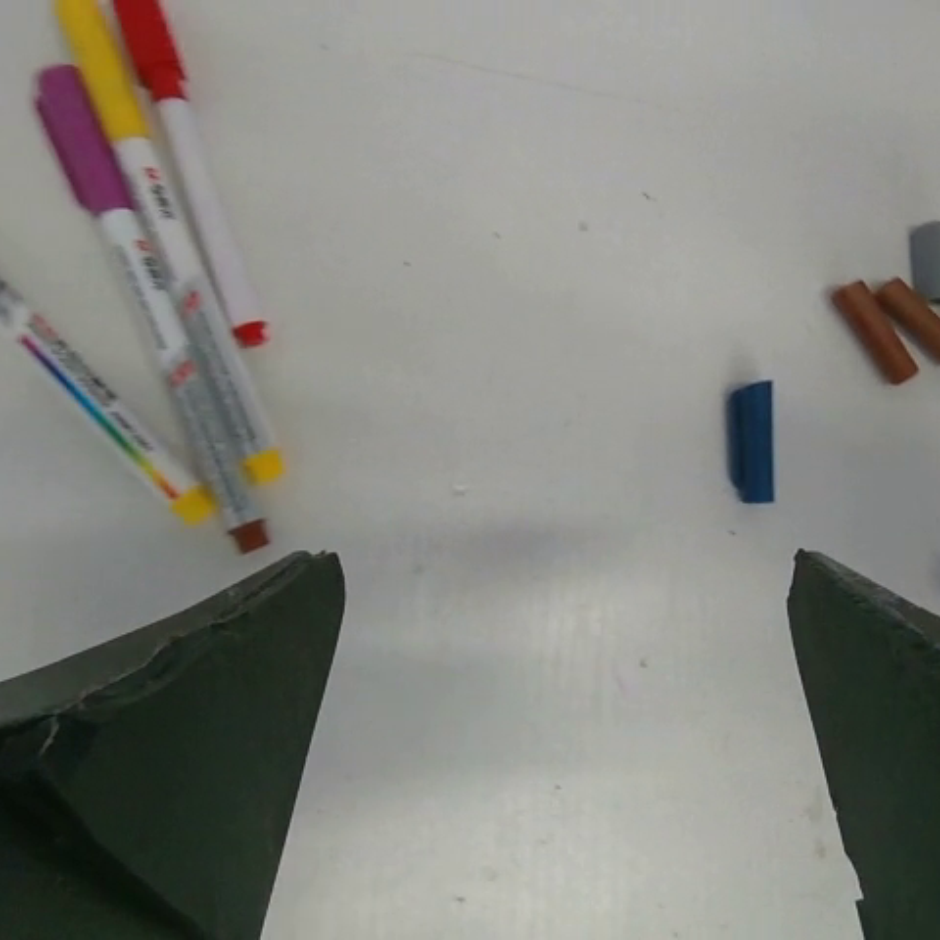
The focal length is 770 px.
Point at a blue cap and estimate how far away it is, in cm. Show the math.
Location: (754, 441)
Edges: (748, 383), (751, 502)
Size in the image = √((751 − 748)² + (502 − 383)²) = 119 px
Physical size ≈ 4.0 cm
Depth = focal length × physical size ÷ size in the image = 770 × 4.0 ÷ 119 = 25.9 cm
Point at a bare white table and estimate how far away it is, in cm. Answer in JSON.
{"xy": [523, 196], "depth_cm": 25.1}
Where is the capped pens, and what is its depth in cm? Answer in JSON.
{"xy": [171, 255], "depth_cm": 20.7}
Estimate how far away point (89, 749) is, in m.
0.073
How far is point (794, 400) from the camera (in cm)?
27.3
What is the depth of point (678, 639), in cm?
25.1
